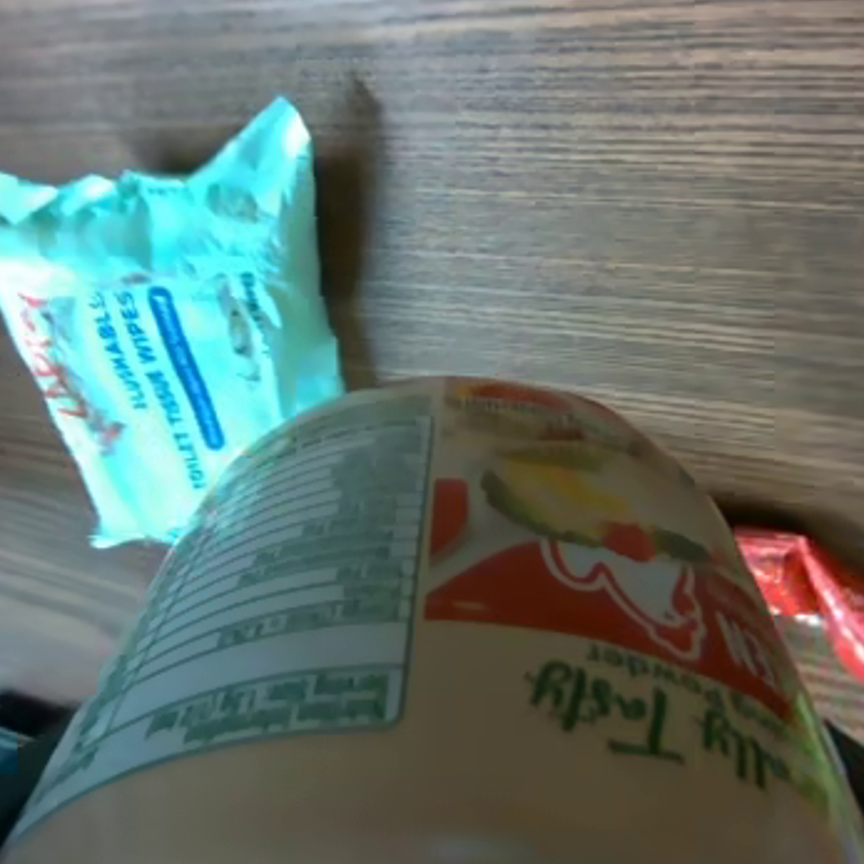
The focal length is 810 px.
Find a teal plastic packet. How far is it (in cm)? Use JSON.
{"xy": [148, 267], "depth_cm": 16.3}
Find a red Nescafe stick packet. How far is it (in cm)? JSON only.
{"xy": [817, 591], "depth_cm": 20.1}
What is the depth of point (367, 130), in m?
0.173
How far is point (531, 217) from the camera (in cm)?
17.3
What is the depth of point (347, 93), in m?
0.170
